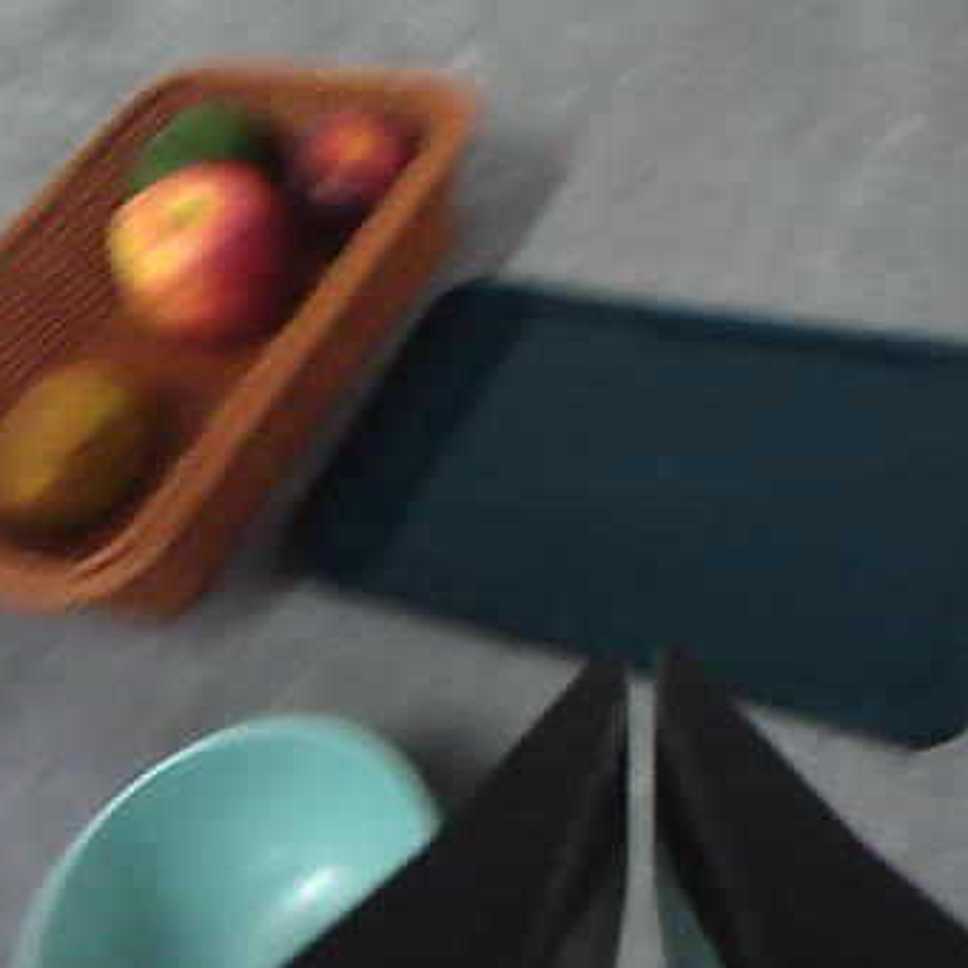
Prompt: Give a pixel on the flat dark teal tray, and its distance along the optical axis in centimeters.
Response: (696, 488), 46.9 cm

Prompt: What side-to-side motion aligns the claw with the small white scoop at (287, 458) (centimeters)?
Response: I don't see the small white scoop anywhere in the frame.

